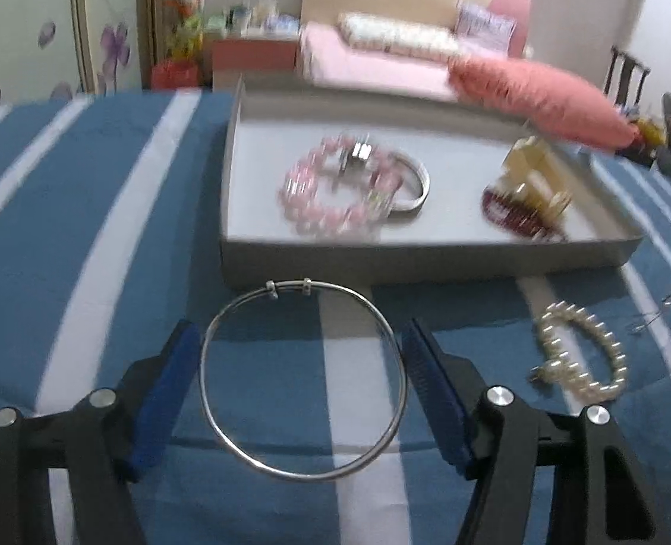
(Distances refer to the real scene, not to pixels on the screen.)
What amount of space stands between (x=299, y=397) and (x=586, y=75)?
3.242 meters

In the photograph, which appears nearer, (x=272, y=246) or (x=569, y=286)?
(x=272, y=246)

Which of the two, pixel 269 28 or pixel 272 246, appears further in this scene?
pixel 269 28

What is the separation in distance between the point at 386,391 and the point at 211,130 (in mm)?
248

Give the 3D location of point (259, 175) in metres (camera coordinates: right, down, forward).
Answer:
(-0.053, -0.067, 0.245)

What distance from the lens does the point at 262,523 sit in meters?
0.112

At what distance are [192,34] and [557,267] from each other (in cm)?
198.0

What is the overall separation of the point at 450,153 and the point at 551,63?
2.678 meters

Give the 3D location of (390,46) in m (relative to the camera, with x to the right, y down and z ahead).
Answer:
(0.286, -1.061, 1.482)

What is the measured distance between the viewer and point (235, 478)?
121 mm

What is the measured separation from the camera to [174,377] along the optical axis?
87 mm

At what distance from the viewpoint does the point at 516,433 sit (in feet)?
0.212

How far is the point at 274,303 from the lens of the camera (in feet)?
0.590

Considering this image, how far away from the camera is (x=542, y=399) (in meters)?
0.163

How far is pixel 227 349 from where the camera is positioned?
0.519 ft

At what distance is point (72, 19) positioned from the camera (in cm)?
81.8

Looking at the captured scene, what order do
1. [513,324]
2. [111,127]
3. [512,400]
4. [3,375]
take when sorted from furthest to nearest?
[111,127] → [513,324] → [3,375] → [512,400]

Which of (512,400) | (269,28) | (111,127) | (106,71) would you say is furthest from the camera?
(269,28)

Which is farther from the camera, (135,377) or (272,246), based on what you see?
(272,246)

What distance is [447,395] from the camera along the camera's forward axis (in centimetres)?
8.1

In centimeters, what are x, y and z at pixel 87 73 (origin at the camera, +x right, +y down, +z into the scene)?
(-96.3, -75.8, 102.3)

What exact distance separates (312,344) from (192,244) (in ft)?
0.294

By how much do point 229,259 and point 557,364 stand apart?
0.179 meters
